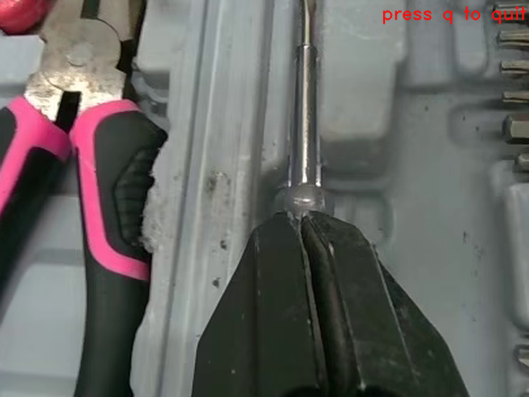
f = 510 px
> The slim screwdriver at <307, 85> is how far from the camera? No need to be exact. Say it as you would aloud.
One hundred seventeen millimetres.
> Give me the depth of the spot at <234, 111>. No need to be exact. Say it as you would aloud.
One hundred eleven millimetres.
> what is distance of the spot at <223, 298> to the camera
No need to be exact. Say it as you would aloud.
Seventy-six millimetres.
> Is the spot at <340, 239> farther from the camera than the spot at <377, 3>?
No.
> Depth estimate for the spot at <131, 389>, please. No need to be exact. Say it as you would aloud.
One hundred two millimetres.
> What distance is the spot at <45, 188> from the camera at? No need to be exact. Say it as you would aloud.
One hundred twenty-four millimetres.
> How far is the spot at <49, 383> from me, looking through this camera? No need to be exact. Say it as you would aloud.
One hundred fifteen millimetres.
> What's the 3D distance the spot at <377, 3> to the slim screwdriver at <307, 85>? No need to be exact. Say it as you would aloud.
Twenty-five millimetres.
